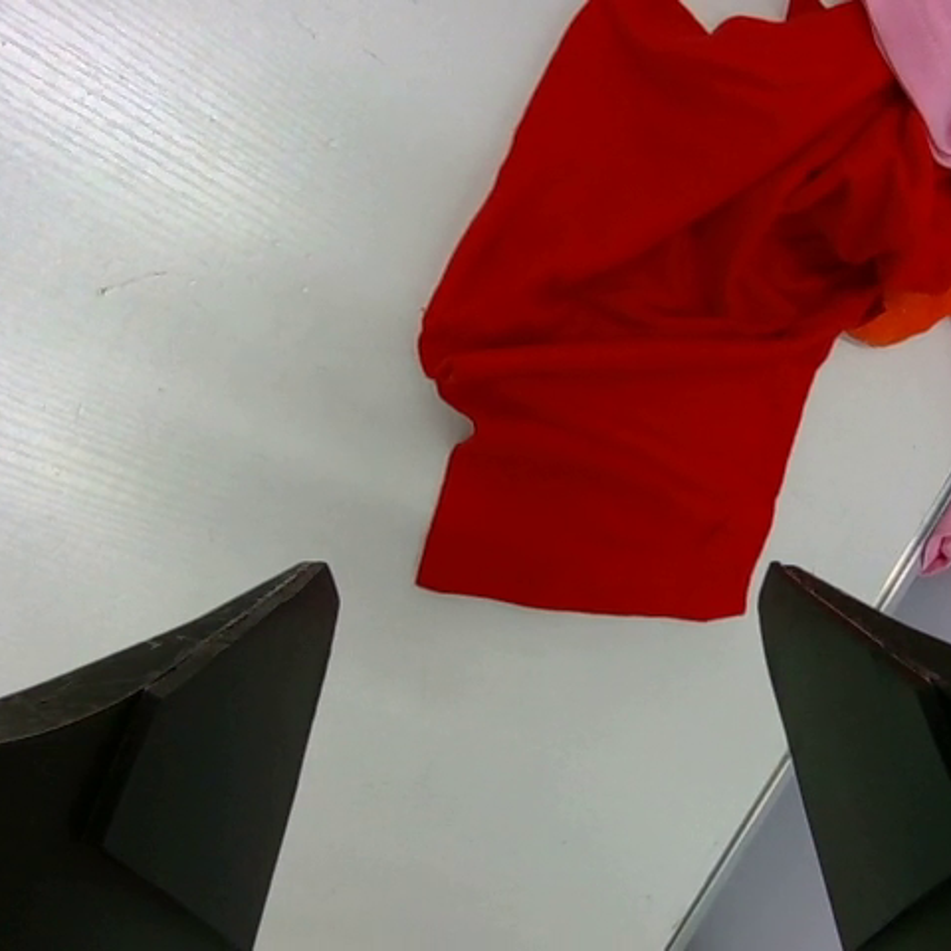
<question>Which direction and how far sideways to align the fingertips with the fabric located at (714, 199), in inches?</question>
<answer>2.4 in to the right, roughly.</answer>
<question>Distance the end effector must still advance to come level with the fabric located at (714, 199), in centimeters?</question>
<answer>Looks like 17.8 cm.</answer>
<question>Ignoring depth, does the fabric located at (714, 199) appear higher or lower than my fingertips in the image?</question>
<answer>In the image, the fabric located at (714, 199) appears higher than the fingertips.</answer>
